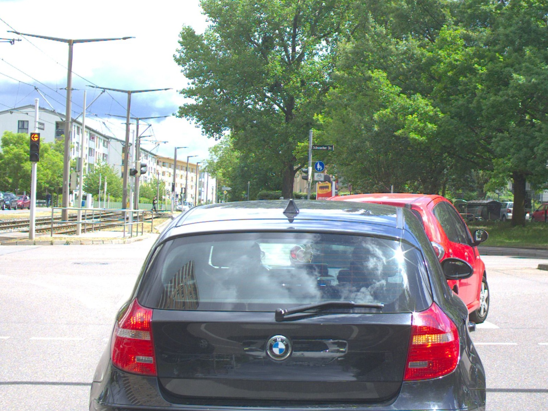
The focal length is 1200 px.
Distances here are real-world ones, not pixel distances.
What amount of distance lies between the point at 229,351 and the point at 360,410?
56 cm

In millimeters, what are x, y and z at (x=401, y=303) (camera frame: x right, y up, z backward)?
(522, -400, -4916)

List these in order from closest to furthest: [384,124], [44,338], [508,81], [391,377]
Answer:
[391,377] < [44,338] < [508,81] < [384,124]

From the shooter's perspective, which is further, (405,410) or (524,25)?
(524,25)

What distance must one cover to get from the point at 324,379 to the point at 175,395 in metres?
0.59

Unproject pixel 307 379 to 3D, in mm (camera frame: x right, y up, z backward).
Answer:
(128, -661, -4585)

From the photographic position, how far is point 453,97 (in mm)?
46154

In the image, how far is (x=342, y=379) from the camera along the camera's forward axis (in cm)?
464

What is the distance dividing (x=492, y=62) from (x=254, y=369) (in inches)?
1673

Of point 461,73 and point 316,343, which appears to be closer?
point 316,343

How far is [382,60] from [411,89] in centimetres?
771

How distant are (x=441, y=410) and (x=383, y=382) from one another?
26 cm

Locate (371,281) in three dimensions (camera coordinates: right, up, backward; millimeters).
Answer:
(495, -380, -6092)

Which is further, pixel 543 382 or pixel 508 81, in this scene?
pixel 508 81

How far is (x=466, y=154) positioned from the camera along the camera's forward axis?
50.6 meters

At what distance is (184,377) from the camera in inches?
185

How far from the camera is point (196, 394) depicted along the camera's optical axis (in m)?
4.68

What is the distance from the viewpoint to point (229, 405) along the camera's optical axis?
4740mm

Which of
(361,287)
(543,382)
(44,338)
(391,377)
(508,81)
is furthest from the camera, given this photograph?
(508,81)

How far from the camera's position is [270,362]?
15.2ft

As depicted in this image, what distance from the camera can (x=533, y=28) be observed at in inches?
1505

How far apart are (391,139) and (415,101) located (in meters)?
4.89

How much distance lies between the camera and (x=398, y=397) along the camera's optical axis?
459 cm
